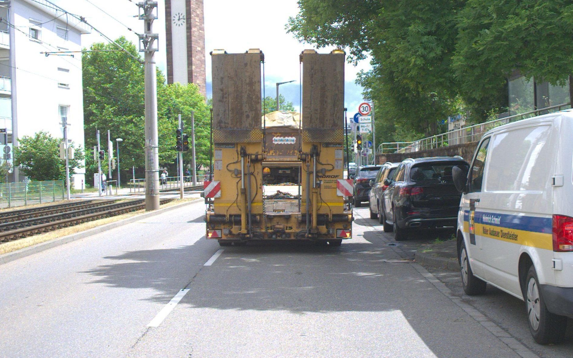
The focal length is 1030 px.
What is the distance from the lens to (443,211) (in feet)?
65.3

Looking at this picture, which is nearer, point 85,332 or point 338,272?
point 85,332

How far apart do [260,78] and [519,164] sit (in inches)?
320

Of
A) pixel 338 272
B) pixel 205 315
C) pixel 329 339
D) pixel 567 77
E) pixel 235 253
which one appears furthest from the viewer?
pixel 235 253

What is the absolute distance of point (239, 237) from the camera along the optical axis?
17.6 m

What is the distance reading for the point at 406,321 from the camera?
10.2 metres

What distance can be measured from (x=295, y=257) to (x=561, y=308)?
9.69m

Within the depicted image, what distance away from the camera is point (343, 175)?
17415 mm

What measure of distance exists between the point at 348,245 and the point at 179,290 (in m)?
6.54

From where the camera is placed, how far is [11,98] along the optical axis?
7009 centimetres

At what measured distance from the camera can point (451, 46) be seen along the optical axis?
1397 centimetres

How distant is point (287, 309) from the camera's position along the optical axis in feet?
37.2

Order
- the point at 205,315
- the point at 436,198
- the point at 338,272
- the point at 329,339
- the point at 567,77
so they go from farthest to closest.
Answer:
the point at 436,198 > the point at 338,272 > the point at 567,77 > the point at 205,315 > the point at 329,339

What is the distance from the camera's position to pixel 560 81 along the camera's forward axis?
1201 cm

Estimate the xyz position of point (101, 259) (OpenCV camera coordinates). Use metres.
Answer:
(-3.10, 1.35, 17.30)

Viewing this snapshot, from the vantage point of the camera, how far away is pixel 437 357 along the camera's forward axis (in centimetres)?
833

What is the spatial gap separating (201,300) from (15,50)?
60493mm

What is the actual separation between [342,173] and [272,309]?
634cm

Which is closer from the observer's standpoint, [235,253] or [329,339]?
[329,339]

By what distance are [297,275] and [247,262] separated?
2243 mm

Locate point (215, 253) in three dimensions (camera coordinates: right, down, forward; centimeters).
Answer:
(-126, 131, 1825)

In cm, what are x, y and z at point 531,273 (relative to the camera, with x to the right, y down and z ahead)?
(214, 82, 906)

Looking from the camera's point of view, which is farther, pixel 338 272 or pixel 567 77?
pixel 338 272
